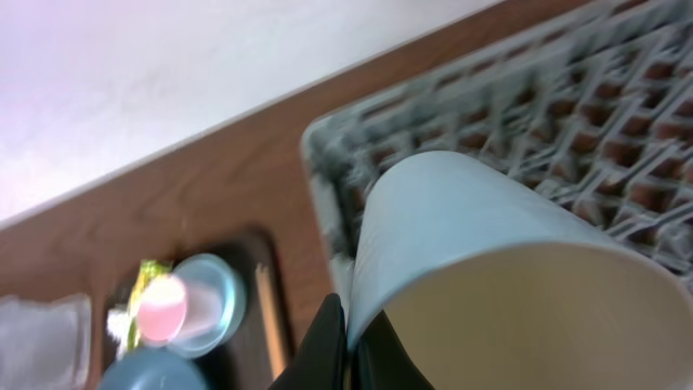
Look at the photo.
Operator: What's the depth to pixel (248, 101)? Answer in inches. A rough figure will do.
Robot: 22 in.
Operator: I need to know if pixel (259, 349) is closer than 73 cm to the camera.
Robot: Yes.
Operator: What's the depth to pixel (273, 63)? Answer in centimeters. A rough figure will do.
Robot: I'd say 51 cm.
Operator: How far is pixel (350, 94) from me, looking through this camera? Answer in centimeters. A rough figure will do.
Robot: Somewhere near 54 cm.
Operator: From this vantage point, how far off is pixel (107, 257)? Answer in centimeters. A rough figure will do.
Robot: It's 60 cm away.
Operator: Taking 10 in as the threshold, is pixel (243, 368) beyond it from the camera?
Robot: Yes.
